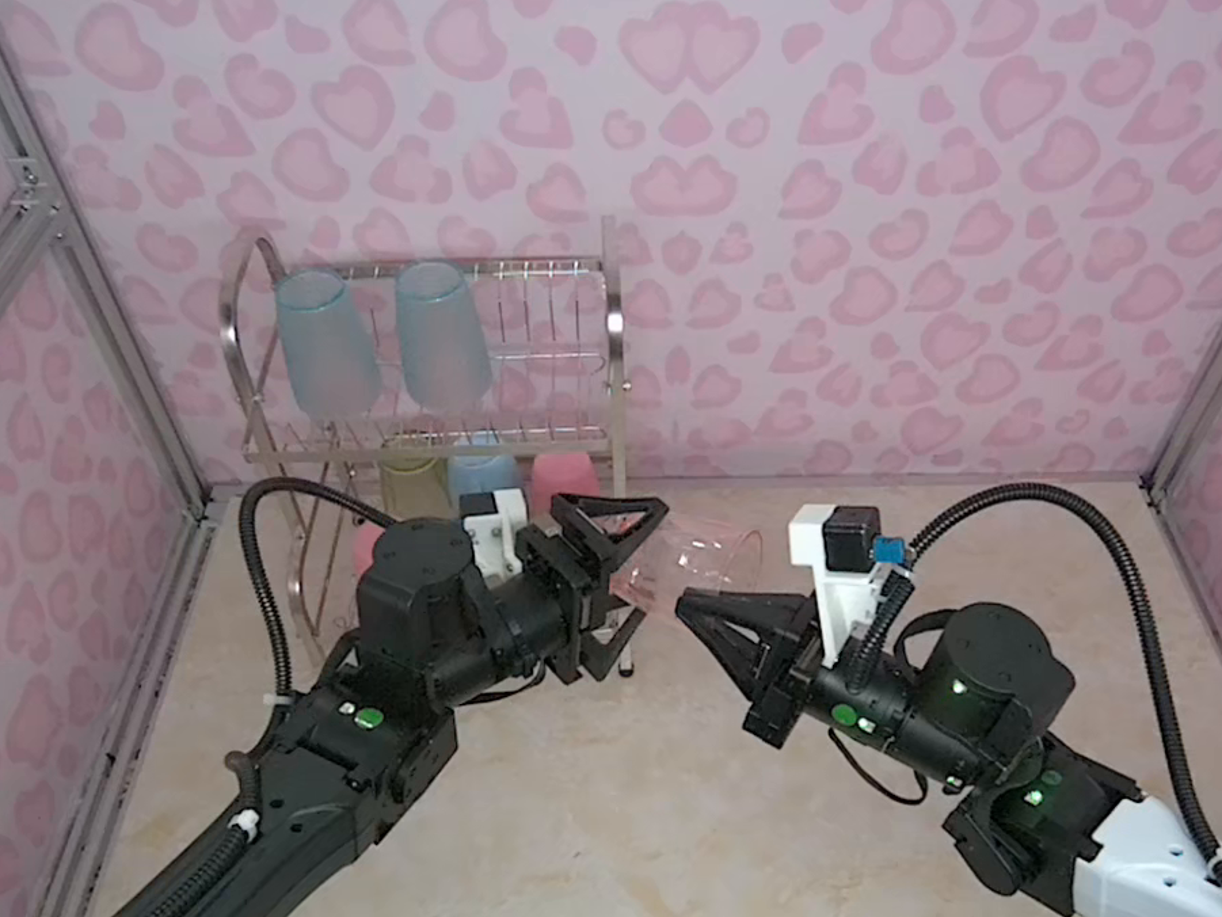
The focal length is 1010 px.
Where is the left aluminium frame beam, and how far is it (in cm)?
(30, 216), 90.7 cm
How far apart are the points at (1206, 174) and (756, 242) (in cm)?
42.9
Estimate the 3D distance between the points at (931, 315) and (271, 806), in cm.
86.2
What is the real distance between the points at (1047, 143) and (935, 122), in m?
0.111
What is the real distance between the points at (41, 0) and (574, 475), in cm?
60.3
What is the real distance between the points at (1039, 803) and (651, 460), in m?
0.758
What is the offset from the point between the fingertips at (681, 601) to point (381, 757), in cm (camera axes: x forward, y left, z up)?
-11.4, 16.8, -8.1
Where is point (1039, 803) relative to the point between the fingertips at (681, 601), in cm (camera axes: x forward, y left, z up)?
-9.8, -19.4, -11.0
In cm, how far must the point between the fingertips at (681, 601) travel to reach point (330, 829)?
26.1
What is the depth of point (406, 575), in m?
0.557
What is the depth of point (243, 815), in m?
0.492
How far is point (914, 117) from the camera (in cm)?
93.8
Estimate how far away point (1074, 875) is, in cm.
54.2
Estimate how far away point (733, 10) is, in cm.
86.8
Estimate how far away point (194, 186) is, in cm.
96.8
